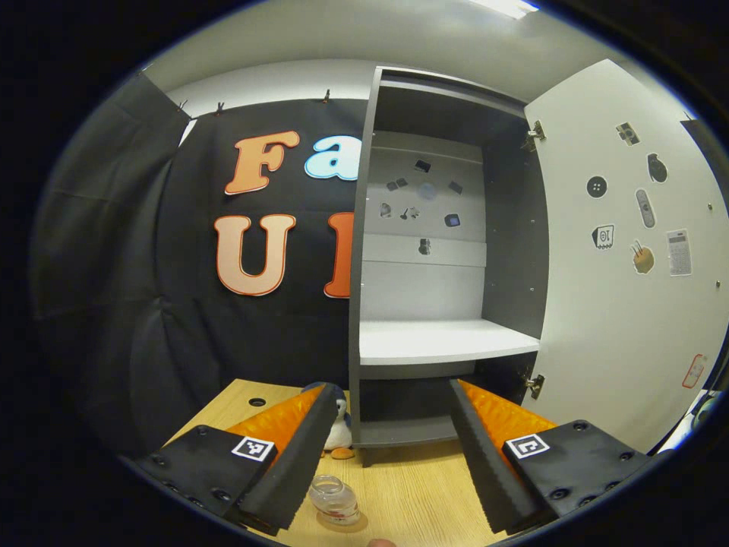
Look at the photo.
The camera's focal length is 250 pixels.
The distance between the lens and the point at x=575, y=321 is 28 cm.
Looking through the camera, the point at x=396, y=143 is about 65 cm away.
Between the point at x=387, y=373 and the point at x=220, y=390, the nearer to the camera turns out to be the point at x=387, y=373.
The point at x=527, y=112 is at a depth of 36 cm.
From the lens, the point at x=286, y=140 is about 80 cm away.
